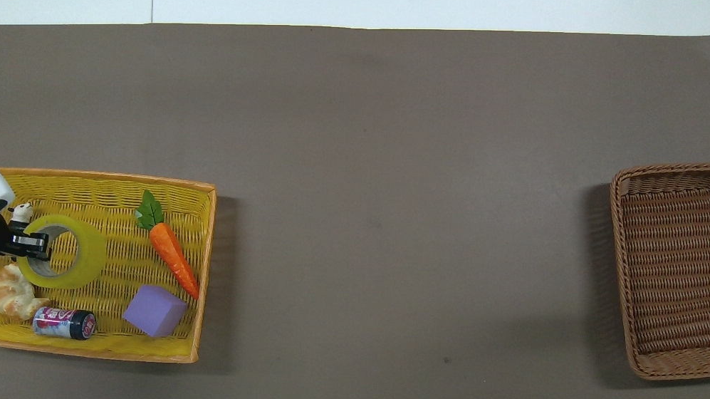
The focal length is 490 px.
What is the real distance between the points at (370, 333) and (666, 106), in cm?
67.0
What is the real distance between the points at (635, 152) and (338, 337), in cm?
62.2
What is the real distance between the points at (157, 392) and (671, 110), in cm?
103.3
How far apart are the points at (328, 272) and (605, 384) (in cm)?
51.2
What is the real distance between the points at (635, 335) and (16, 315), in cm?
100.9
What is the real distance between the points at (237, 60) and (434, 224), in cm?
46.2
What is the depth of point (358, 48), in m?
0.88
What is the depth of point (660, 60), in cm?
88.2
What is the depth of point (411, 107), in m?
0.88
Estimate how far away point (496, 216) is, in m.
0.86
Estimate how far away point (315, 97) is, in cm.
87.7
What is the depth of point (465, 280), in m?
0.85
